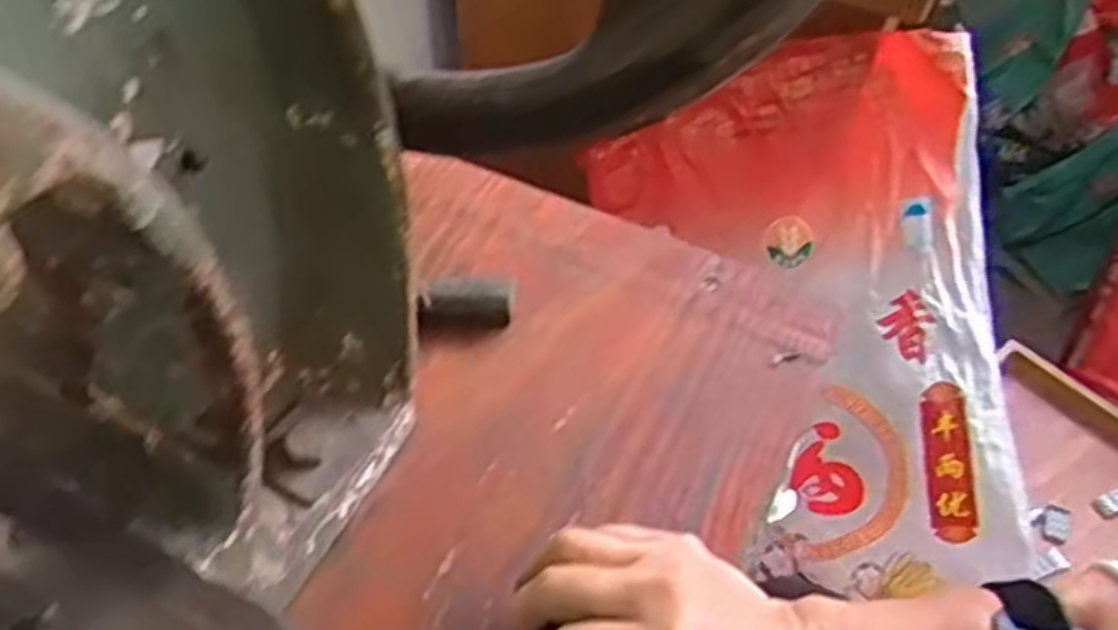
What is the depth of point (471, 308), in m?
0.503
